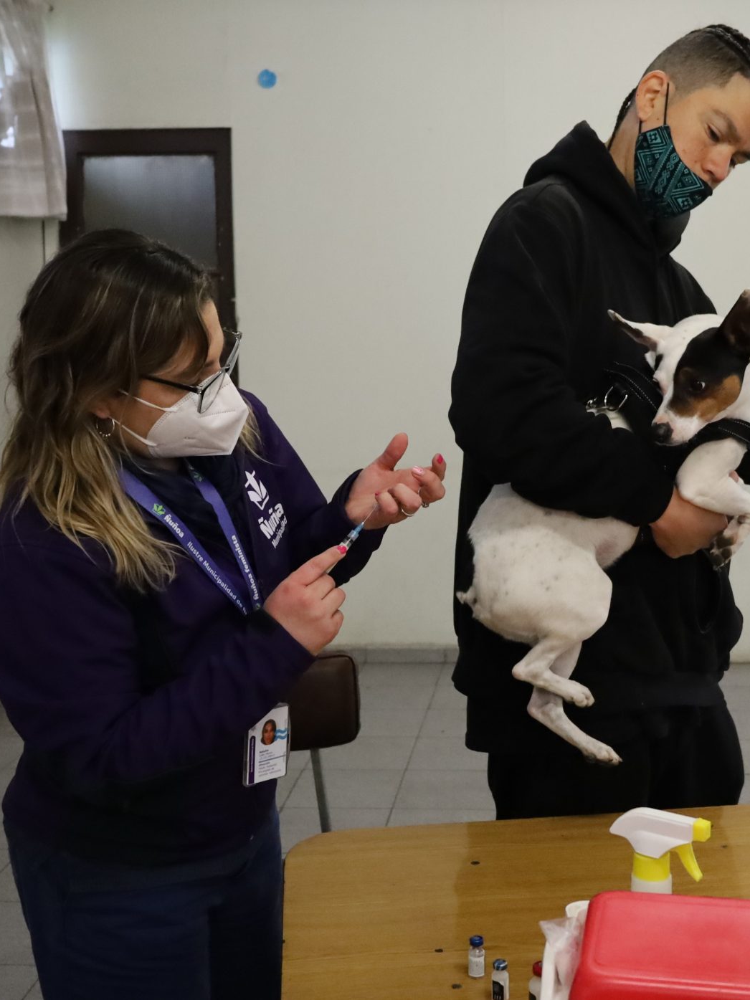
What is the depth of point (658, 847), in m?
1.129
